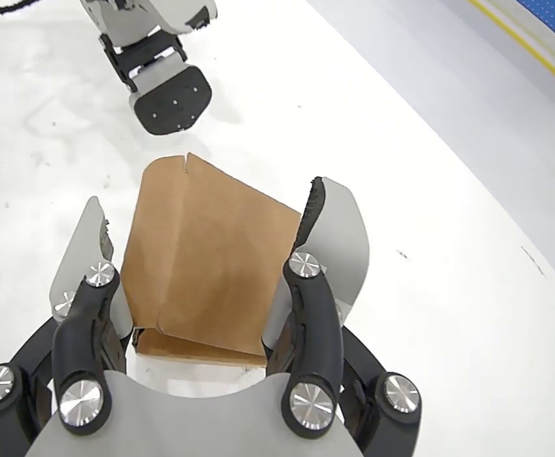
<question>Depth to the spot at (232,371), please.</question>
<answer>22.2 cm</answer>
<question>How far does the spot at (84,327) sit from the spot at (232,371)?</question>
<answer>17.0 cm</answer>
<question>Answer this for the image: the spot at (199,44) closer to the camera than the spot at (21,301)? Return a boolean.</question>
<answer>false</answer>
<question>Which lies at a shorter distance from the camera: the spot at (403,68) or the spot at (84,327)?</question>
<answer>the spot at (84,327)</answer>
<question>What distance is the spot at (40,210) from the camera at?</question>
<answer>21.7 cm</answer>
